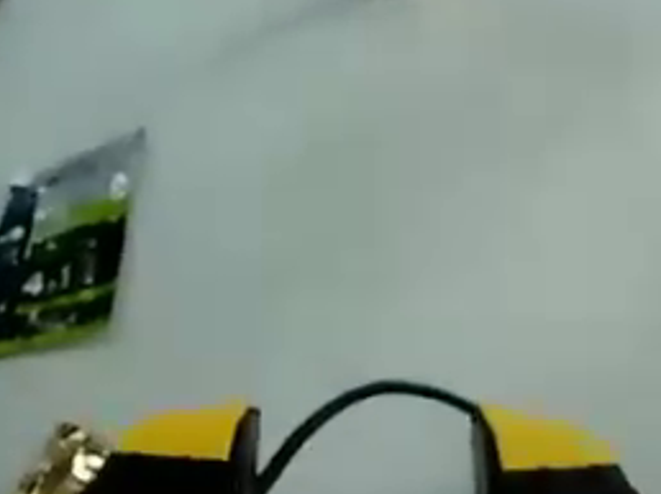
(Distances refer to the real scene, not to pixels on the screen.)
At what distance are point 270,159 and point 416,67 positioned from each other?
11.1 centimetres

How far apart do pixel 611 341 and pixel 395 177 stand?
5.12 inches

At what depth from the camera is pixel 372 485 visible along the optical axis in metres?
0.17

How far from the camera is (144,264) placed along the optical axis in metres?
0.27

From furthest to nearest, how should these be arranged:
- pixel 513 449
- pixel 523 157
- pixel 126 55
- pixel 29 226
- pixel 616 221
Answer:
pixel 126 55 → pixel 29 226 → pixel 523 157 → pixel 616 221 → pixel 513 449

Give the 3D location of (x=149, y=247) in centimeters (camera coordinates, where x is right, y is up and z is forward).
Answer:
(-9.4, -0.2, 27.3)

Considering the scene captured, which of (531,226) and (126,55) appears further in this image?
(126,55)

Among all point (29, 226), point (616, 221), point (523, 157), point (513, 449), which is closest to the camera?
point (513, 449)

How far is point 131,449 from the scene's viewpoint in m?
0.10

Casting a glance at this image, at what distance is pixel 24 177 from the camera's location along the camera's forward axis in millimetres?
350

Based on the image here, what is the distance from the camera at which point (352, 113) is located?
12.00 inches

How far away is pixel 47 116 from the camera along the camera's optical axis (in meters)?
0.40

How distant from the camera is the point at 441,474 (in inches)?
6.70

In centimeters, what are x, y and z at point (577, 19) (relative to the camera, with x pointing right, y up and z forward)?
(17.0, 15.3, 32.1)

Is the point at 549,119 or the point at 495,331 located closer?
the point at 495,331

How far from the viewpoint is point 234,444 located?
100mm

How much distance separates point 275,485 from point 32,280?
187mm

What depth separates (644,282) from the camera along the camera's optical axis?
7.59 inches

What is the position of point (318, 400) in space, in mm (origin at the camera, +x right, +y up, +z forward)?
(-5, -58, 200)

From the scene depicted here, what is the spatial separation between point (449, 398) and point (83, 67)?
434mm

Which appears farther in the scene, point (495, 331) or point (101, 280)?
point (101, 280)

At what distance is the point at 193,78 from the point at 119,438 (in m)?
0.27

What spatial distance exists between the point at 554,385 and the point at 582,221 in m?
0.08
